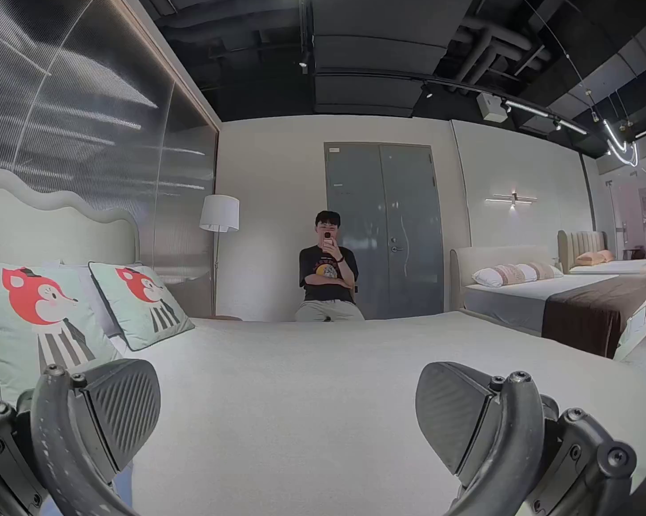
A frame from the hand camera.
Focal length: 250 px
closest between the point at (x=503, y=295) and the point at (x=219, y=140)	The point at (x=503, y=295)
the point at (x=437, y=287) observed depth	9.7 feet
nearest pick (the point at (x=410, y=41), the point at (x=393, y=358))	The point at (x=393, y=358)
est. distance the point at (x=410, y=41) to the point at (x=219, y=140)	8.4 feet
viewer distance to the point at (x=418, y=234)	9.7 feet
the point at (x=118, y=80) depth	3.2 feet
